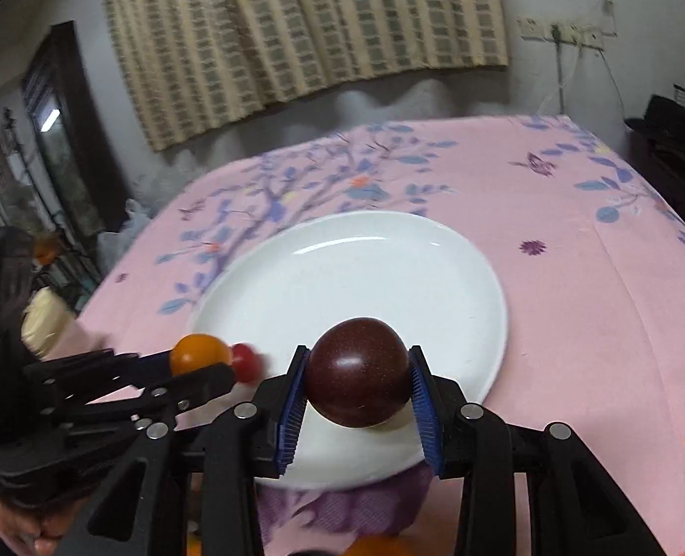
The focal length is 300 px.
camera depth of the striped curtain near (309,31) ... 69.8 centimetres
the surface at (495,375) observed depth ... 14.8 centimetres
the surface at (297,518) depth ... 14.4 centimetres
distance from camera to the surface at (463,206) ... 32.2 centimetres
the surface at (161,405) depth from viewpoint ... 10.5 centimetres
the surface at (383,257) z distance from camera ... 27.9 centimetres
